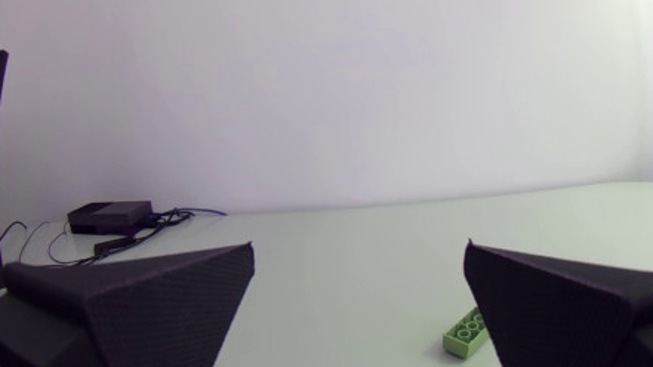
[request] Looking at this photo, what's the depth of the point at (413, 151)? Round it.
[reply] 0.77 meters
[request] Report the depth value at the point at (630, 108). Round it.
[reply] 0.69 meters
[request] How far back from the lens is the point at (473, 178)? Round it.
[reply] 0.78 meters
